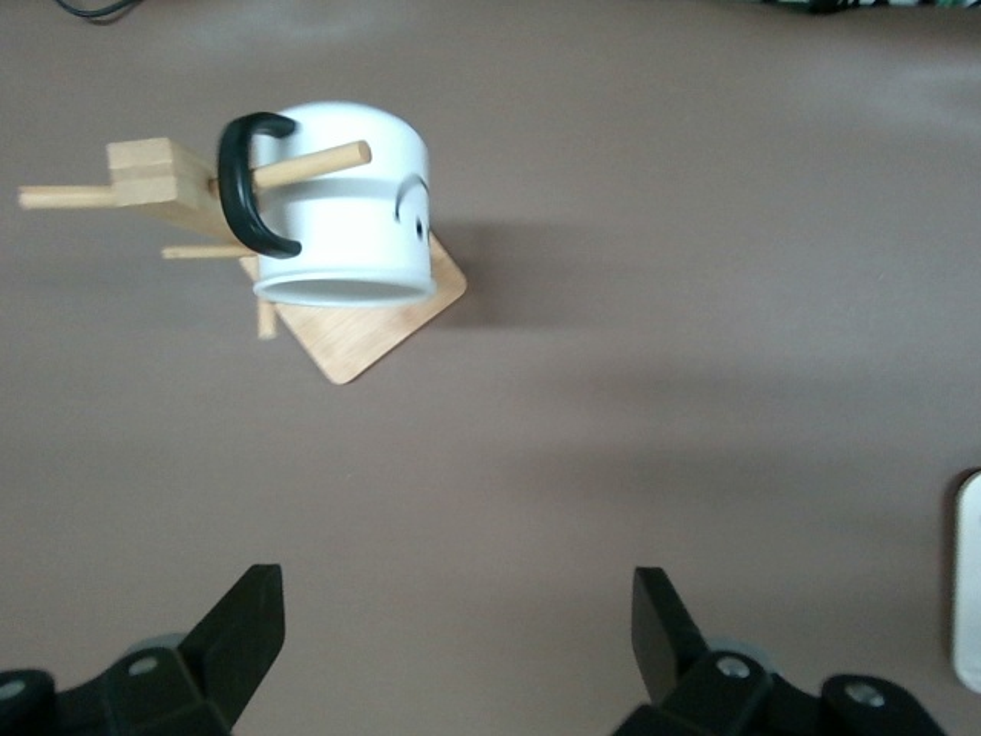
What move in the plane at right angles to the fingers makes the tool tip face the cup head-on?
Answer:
left 6.2 centimeters, up 11.5 centimeters
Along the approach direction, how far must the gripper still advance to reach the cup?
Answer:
12.2 centimeters
